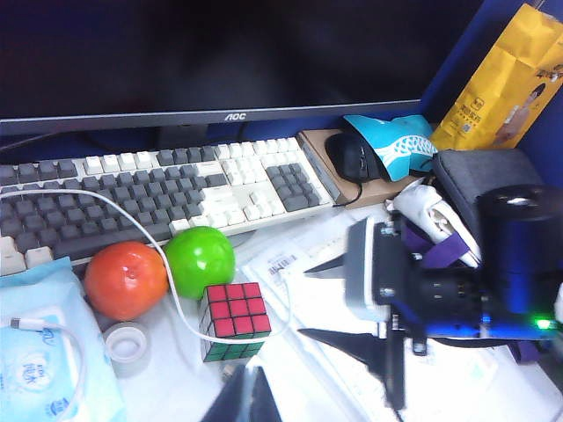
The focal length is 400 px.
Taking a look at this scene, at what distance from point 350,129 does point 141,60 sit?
46.9cm

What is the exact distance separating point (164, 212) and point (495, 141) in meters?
0.622

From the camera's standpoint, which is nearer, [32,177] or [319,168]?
[32,177]

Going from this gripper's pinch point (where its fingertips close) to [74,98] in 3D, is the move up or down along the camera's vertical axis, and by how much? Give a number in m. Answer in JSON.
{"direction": "up", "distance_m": 0.128}

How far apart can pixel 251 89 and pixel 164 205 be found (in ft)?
0.582

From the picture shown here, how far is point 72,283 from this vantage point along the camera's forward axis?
378 mm

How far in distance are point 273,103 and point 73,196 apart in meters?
0.244

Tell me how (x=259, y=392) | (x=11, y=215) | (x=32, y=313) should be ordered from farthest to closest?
(x=11, y=215) → (x=32, y=313) → (x=259, y=392)

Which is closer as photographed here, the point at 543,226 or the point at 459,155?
the point at 543,226

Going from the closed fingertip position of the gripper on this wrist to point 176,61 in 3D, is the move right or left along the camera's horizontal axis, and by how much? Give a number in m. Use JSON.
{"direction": "left", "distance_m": 0.085}

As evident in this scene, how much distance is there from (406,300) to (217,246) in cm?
21.5

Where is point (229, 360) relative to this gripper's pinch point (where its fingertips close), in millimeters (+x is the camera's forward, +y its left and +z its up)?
(330, 54, -119)

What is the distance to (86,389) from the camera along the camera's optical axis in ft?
1.067

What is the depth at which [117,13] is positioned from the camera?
0.285 meters

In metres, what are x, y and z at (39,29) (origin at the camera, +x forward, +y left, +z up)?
(0.267, 0.167, 0.122)

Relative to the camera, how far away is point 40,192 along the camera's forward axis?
0.429 metres

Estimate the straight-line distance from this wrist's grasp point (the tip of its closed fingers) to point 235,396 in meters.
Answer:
0.012

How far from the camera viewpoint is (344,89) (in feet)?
1.565

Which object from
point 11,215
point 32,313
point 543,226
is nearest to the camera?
point 543,226

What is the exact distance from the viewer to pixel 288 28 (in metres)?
0.370

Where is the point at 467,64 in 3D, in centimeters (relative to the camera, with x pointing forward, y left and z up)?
(78.7, -35.0, 29.0)

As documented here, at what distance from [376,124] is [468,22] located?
9.96 inches

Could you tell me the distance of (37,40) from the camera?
27.2 centimetres

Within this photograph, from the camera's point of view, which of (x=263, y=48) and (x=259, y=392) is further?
(x=263, y=48)

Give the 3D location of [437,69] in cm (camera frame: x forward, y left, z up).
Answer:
(54.7, -20.2, 19.4)

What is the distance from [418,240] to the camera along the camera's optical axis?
1.996ft

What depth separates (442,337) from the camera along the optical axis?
1.055 ft
